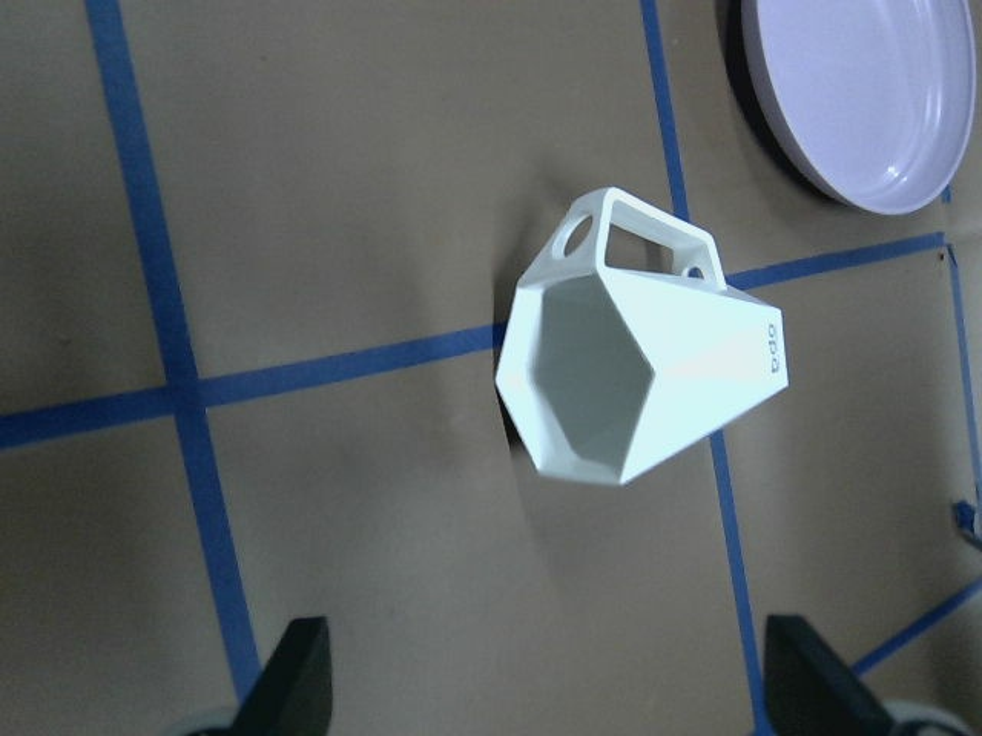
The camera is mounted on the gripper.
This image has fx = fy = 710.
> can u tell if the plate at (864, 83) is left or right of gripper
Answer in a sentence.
The side of the gripper that the plate at (864, 83) is on is the right.
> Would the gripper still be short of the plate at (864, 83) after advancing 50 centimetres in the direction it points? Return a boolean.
False
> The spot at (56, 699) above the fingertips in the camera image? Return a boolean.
False.
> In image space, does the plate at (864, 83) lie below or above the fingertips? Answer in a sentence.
In the image, the plate at (864, 83) is above the fingertips.
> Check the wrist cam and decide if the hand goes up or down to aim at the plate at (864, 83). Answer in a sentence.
In image space, the end effector points at the plate at (864, 83) after moving up.
